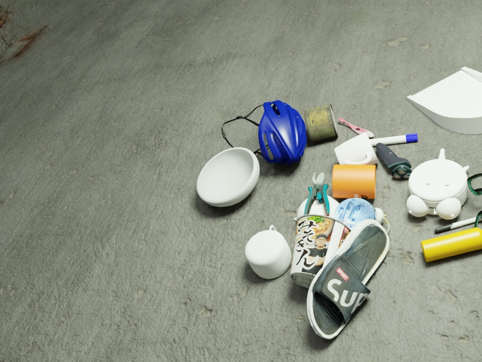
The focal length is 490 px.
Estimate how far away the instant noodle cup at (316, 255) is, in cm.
101.5
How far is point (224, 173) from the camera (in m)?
1.243
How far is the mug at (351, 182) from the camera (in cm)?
115.5
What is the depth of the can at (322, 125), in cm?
132.7
